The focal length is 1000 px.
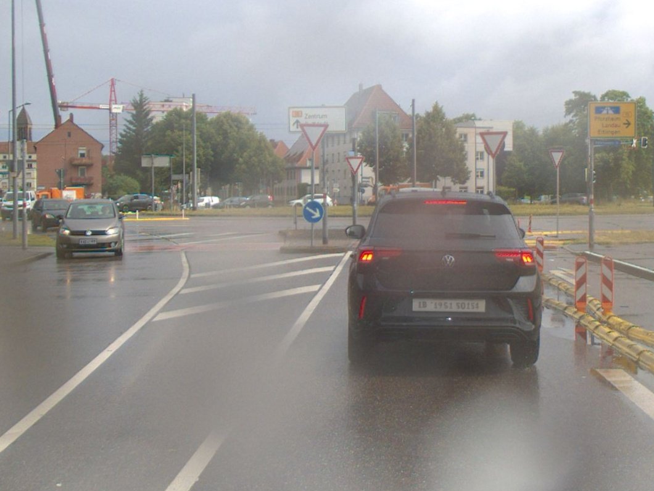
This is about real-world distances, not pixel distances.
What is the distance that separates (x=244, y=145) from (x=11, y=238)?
1767cm

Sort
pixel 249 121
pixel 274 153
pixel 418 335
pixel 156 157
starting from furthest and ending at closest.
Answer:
pixel 156 157
pixel 274 153
pixel 249 121
pixel 418 335

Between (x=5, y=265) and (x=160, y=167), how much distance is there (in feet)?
165

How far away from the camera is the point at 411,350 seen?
28.0ft

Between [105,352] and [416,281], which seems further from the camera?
[105,352]

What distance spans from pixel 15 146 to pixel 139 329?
3017cm

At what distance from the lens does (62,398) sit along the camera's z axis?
26.7 ft

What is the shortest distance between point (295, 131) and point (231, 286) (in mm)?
14170

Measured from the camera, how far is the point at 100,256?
28.6 m

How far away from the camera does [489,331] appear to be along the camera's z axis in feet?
27.8

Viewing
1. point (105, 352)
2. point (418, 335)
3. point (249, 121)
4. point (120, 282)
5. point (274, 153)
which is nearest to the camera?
point (418, 335)

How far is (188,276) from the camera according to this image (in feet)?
66.1

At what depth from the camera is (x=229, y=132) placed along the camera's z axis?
31109 mm

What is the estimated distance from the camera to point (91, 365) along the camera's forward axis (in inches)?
374

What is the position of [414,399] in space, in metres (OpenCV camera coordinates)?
(0.75, 1.24, 8.46)

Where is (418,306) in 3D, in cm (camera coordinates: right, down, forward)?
(78, 49, 851)

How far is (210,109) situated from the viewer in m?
30.9

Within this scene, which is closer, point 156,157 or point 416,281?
point 416,281

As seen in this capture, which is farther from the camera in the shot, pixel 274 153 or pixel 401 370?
pixel 274 153

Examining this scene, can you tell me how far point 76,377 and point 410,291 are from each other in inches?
118

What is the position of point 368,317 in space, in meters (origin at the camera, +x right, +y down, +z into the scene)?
(0.36, 0.59, 8.63)

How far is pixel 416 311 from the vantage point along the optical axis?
8.52 metres

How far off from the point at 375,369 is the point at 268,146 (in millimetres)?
19095
